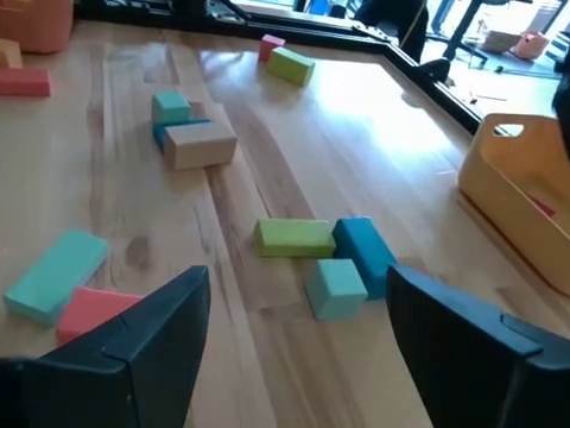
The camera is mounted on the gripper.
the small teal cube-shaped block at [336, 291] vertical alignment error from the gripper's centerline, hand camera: Down by 8.1 centimetres.
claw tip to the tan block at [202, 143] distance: 25.9 centimetres.
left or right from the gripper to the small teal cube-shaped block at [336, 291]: Right.
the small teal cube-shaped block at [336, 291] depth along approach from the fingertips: 12.5 centimetres.
